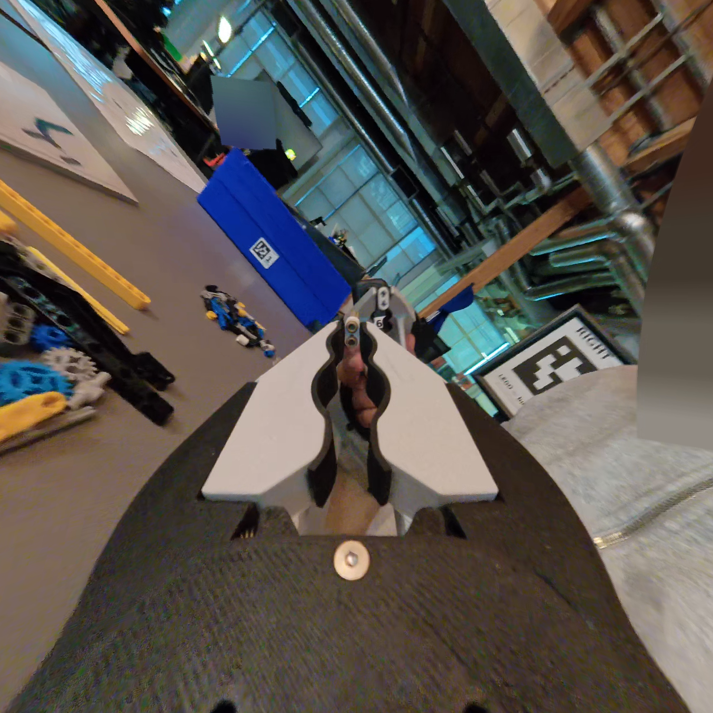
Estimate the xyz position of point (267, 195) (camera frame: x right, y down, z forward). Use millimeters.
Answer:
(-136, -248, 459)

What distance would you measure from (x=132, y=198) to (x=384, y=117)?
5.715 meters

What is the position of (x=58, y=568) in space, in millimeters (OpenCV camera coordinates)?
(-86, 61, 86)

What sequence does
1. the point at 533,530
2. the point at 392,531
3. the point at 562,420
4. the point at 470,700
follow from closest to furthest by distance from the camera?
the point at 470,700 < the point at 533,530 < the point at 392,531 < the point at 562,420

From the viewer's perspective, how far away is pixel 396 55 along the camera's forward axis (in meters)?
4.061

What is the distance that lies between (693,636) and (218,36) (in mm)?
7416

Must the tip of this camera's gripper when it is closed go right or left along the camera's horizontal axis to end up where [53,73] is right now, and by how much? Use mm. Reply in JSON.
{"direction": "left", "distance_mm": 334}

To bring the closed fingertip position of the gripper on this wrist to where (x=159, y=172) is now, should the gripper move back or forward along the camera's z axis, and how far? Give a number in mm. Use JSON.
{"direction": "forward", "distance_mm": 255}

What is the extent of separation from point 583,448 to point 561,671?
0.887ft

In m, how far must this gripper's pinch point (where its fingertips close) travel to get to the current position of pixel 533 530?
0.112

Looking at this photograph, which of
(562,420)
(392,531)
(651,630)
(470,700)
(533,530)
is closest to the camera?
(470,700)

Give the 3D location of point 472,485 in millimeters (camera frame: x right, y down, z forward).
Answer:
(26, 28, 66)

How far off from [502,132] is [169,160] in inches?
159.26

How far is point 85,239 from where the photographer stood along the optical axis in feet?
0.632

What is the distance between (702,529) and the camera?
0.551 feet

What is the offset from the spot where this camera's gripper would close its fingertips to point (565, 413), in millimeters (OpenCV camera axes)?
(211, 72, 150)

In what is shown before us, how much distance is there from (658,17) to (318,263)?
10.589 feet

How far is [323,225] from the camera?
438.8 cm

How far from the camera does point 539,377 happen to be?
2.452ft

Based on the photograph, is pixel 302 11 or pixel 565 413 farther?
pixel 302 11

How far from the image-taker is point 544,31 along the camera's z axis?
203.0 cm

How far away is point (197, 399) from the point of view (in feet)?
0.592

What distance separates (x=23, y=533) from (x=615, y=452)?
12.95 inches

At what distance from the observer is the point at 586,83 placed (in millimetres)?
2093

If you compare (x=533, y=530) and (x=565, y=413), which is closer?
(x=533, y=530)

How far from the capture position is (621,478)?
0.212 m

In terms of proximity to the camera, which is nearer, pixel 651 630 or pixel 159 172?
pixel 651 630
